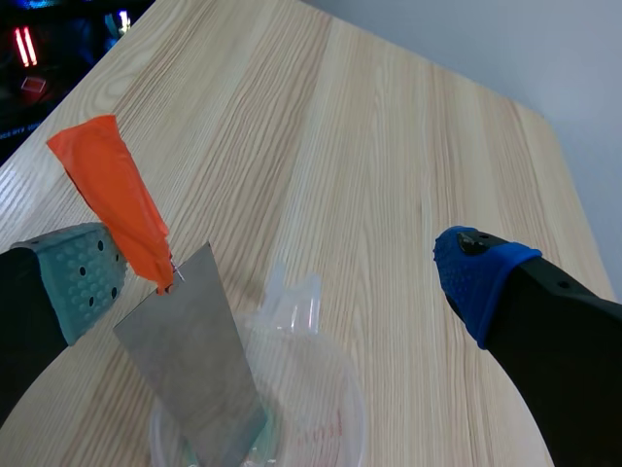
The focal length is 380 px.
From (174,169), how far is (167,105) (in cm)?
7.8

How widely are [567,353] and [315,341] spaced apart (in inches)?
8.76

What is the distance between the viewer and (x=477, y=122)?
53.8 centimetres

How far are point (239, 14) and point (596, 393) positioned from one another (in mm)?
529

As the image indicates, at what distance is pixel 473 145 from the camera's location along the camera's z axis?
1.645ft

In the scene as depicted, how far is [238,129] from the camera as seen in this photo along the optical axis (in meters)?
0.37

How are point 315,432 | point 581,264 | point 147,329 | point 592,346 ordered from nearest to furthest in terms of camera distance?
point 592,346, point 147,329, point 315,432, point 581,264

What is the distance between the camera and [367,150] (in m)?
0.42

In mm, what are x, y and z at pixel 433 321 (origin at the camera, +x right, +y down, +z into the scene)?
(101, 78, 326)

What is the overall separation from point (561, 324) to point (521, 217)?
1.419 ft

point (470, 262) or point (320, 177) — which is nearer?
point (470, 262)

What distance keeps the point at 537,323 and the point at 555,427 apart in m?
0.02

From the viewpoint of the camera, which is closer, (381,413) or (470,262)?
(470,262)

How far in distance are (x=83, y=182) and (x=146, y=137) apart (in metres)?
0.26

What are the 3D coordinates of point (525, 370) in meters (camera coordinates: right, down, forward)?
(0.045, 0.030, 0.081)

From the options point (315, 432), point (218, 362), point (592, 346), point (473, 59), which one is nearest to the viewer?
point (592, 346)

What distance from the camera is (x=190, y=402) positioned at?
163 millimetres

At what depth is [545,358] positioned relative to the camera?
7.5 centimetres

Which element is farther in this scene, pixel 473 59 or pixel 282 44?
pixel 473 59

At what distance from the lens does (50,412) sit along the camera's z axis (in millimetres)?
204

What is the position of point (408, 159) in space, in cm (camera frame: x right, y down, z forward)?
(10.5, -8.3, 43.6)

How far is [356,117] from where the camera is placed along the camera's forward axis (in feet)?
1.46

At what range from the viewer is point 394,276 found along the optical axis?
337 millimetres
